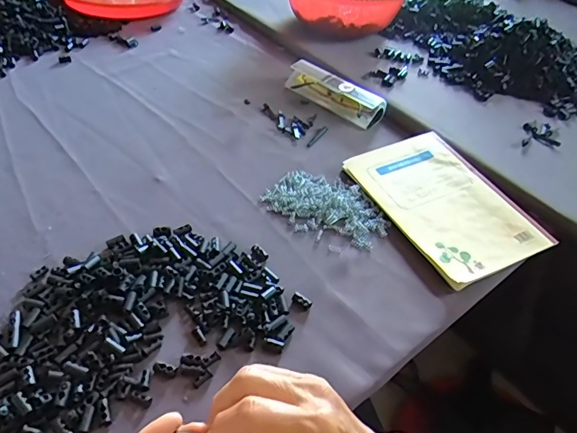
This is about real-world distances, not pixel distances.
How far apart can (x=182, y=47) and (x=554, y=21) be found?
1.05 meters

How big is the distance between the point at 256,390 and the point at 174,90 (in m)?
0.53

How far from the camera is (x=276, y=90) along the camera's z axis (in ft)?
2.28

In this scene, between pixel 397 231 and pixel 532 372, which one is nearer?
pixel 397 231

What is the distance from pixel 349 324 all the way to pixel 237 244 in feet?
0.46

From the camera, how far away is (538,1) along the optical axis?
119.0 centimetres

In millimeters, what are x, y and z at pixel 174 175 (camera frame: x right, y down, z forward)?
(-135, -48, 541)

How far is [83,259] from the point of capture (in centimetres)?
43.8

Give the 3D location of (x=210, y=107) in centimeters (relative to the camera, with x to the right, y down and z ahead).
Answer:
(-11.3, -15.7, 65.7)

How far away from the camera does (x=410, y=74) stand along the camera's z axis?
73.6 centimetres

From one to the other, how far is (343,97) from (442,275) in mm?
320

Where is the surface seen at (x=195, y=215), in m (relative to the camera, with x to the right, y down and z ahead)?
(-0.101, -0.001, 0.496)

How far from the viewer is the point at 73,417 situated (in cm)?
33.1

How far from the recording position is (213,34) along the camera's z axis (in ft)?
2.73

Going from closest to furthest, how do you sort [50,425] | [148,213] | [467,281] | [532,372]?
1. [50,425]
2. [467,281]
3. [148,213]
4. [532,372]

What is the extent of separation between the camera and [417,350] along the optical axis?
15.56 inches

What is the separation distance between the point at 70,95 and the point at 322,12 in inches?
16.29

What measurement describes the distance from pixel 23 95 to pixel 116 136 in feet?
0.57

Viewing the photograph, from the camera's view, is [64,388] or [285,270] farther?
[285,270]

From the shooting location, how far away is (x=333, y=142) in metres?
0.62

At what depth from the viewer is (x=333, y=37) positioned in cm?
79.2

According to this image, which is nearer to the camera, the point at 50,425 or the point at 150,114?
the point at 50,425

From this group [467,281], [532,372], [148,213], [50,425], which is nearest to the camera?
[50,425]
